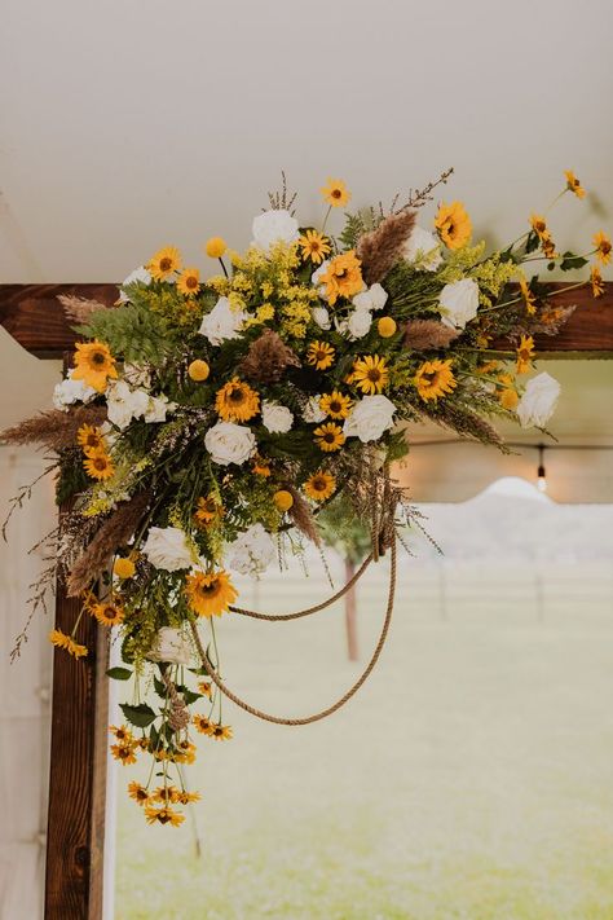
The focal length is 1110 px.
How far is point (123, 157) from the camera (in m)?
1.92
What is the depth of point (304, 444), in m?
1.66
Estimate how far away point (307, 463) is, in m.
1.68
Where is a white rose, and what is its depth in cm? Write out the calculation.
Pixel: (538, 400)
Endpoints: (525, 427), (550, 374)
Apparent size = sqrt((550 - 525)^2 + (427 - 374)^2) = 59 px
True size: about 8.5 cm
Depth = focal length * true size / apparent size = 1110 * 8.5 / 59 = 159.9 cm
